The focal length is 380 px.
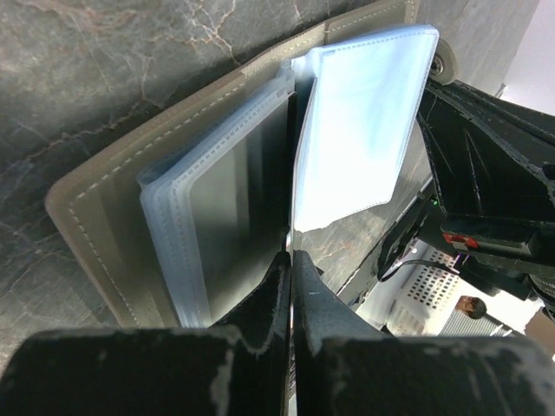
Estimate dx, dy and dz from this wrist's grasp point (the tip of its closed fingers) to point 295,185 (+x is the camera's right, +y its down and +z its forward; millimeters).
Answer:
(1, -27, -8)

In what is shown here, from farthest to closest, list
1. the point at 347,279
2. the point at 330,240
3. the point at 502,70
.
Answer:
the point at 502,70
the point at 347,279
the point at 330,240

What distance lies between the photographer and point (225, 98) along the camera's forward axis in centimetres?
10.4

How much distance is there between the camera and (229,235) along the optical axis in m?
0.119

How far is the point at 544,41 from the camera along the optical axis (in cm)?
52.1

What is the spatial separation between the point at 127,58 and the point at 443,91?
150 millimetres

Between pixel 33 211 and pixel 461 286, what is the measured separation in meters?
0.810

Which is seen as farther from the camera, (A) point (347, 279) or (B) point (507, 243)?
(A) point (347, 279)

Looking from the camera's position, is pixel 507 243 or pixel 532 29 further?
pixel 532 29

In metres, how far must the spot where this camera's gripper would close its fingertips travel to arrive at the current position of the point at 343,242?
0.144

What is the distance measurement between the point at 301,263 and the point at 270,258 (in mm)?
34

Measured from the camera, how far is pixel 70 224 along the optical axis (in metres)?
0.085

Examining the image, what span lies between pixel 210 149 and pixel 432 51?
104mm

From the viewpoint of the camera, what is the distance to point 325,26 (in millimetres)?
129

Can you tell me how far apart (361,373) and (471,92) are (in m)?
0.182

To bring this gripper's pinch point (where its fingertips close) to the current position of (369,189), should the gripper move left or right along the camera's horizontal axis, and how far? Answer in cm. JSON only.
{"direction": "right", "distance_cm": 4.0}

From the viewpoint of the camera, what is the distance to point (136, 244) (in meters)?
0.102

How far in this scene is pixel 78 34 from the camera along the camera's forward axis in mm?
72

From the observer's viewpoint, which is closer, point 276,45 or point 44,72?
point 44,72

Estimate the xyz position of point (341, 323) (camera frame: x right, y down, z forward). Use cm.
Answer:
(1.3, 2.4, 7.6)

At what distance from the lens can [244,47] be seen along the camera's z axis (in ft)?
0.349

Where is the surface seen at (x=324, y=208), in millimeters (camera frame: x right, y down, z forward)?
(22, 0, 175)

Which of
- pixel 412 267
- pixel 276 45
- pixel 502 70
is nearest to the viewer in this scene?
pixel 276 45

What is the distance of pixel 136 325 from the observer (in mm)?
116

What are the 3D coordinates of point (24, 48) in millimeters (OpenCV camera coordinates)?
(-44, -28, 67)

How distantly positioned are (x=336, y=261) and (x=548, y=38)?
50.0cm

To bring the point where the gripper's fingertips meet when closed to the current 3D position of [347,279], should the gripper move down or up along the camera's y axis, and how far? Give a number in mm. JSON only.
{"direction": "down", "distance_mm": 50}
